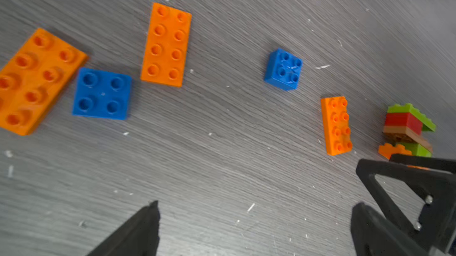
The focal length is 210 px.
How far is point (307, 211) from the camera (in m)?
0.235
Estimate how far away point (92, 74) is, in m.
0.144
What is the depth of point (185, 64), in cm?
19.4
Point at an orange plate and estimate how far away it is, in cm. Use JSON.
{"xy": [337, 130], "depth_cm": 24.6}
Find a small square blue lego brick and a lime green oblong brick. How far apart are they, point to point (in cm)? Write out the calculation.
Small square blue lego brick: at (102, 95), depth: about 14.9 cm
Lime green oblong brick: at (397, 108), depth: about 29.5 cm
Difference across the image: about 31.1 cm
Depth difference = 29.5 - 14.9 = 14.6 cm
Straight-line distance = sqrt(difference across the image^2 + depth difference^2) = sqrt(31.1^2 + 14.6^2) = 34.4 cm
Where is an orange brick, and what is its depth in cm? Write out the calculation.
Pixel: (164, 59)
Edge pixels: (160, 83), (173, 8)
Span in the image = sqrt((173 - 160)^2 + (83 - 8)^2) = 76 px
Physical span: about 6.3 cm
Depth = focal length * physical span / span in the image = 210 * 6.3 / 76 = 17.4 cm
